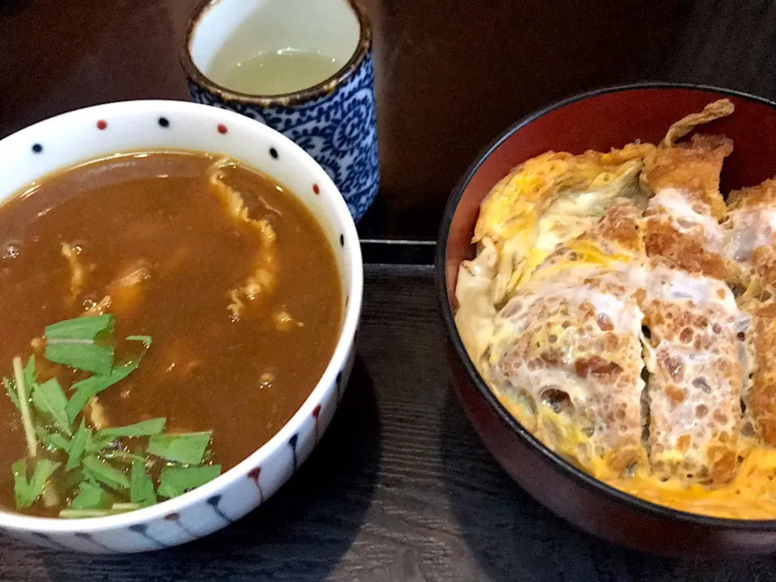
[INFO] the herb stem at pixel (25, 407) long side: 4 centimeters
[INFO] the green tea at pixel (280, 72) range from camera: 50 centimeters
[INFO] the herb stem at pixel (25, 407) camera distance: 37 centimeters
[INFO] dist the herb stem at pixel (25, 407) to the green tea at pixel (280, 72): 21 centimeters
